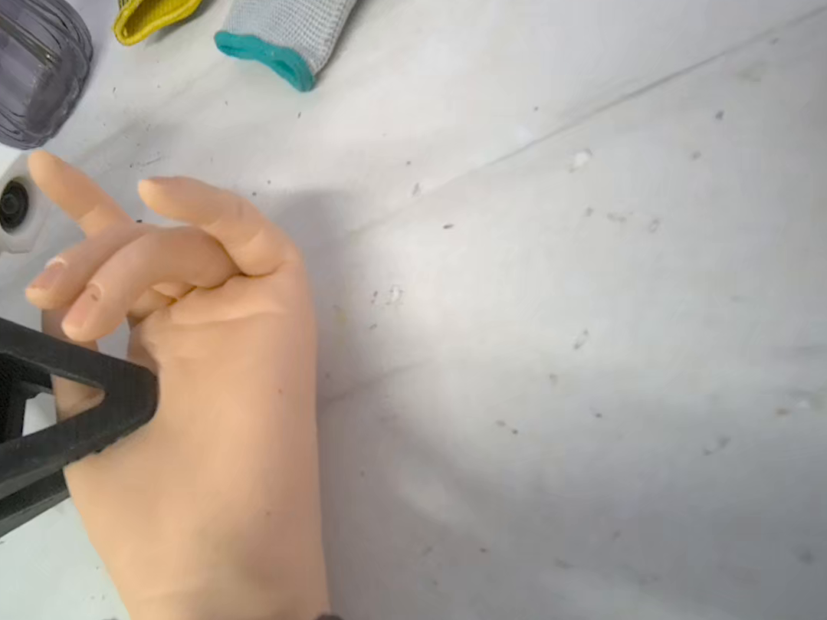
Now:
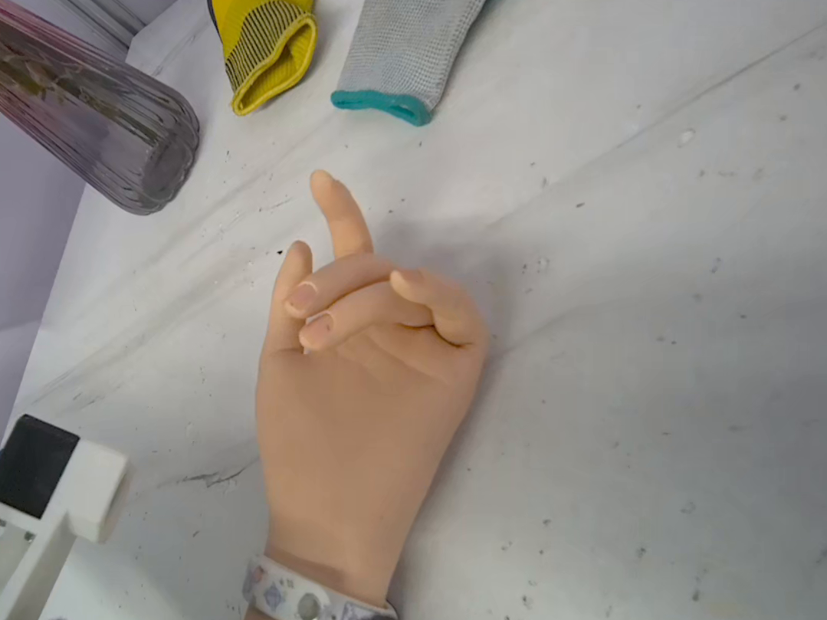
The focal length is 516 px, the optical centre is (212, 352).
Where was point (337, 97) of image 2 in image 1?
[220, 39]
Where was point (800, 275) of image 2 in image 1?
[675, 375]
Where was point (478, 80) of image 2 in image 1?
[373, 44]
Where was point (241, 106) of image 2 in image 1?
[124, 33]
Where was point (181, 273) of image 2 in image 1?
[45, 226]
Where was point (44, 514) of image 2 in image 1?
moved
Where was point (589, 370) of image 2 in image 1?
[418, 445]
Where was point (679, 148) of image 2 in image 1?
[570, 173]
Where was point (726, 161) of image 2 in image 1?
[620, 201]
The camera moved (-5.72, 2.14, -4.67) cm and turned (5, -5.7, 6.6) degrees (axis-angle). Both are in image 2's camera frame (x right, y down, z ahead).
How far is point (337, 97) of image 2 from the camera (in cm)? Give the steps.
Same point in image 1: (220, 39)
Lens distortion: small, but non-square pixels can throw off triangulation
Depth by eye ≈ 29.2 cm
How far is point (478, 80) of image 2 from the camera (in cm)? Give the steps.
Same point in image 1: (373, 44)
Lens distortion: small, but non-square pixels can throw off triangulation
Depth by eye ≈ 24.1 cm
